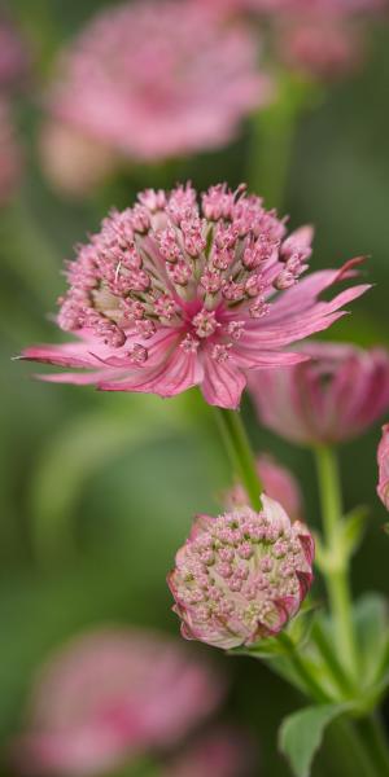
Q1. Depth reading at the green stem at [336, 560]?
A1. Approx. 6.6 in.

